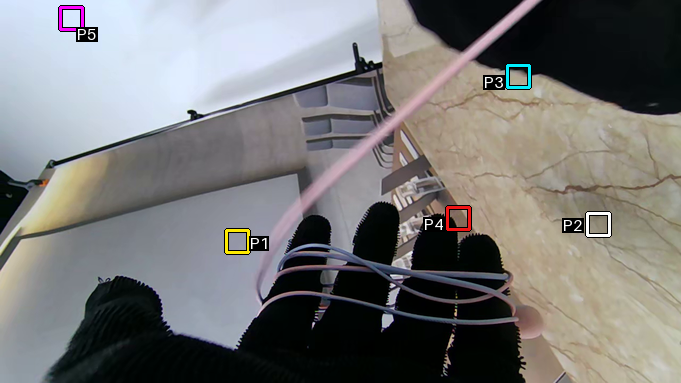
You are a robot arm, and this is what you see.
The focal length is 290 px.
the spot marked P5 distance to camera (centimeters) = 118.0
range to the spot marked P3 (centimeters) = 29.5
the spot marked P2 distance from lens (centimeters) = 24.8
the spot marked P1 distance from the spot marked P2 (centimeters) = 59.2
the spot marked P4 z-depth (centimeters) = 55.3
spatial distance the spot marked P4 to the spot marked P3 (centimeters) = 30.7
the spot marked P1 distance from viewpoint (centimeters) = 63.9
